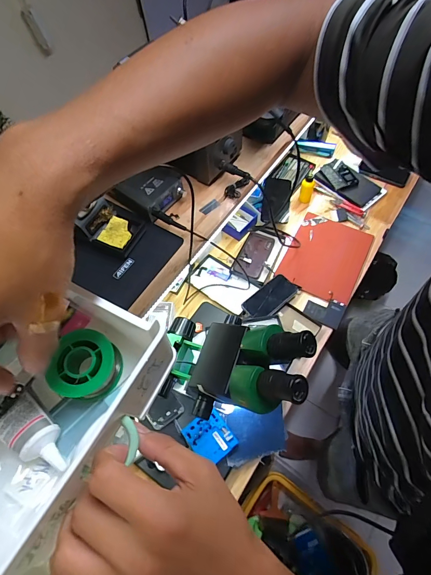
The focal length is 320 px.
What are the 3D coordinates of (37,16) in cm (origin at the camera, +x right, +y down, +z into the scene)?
(-71.3, -108.0, 128.8)

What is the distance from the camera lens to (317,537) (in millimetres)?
916

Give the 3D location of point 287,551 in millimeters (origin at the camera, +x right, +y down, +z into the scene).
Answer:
(202, 743, 907)

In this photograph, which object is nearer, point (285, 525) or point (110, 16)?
point (285, 525)

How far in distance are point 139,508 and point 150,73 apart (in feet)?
0.809

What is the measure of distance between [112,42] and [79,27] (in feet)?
0.668

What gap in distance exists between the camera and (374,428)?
389 mm

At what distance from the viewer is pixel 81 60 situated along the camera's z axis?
1526 mm

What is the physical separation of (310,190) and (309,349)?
629mm

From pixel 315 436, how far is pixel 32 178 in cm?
138.8

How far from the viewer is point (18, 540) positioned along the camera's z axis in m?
0.216

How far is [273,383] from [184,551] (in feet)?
0.827

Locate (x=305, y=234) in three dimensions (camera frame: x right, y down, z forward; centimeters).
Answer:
(24.6, -14.5, 88.0)

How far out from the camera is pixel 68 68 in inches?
59.65

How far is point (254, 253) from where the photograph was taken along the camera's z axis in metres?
0.857

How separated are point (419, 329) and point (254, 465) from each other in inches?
18.50

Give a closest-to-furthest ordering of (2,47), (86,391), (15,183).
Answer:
(15,183) → (86,391) → (2,47)

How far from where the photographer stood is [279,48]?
0.735ft

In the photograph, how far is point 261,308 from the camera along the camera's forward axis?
768 mm

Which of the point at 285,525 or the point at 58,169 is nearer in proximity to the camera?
the point at 58,169

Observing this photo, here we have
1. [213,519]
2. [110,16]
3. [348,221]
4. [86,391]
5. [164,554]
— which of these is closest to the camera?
[164,554]

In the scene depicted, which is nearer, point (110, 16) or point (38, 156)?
point (38, 156)

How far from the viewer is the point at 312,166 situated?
3.180 ft
